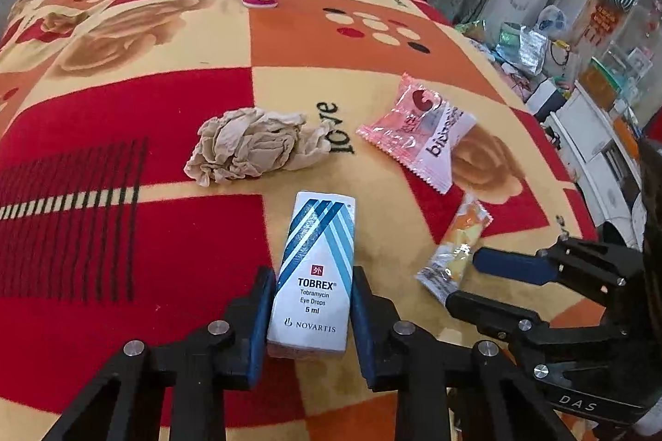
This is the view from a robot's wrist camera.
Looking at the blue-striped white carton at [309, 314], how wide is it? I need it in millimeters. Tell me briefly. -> Something like 27 mm.
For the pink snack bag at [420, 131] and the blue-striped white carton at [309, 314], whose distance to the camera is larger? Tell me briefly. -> The pink snack bag is the more distant one.
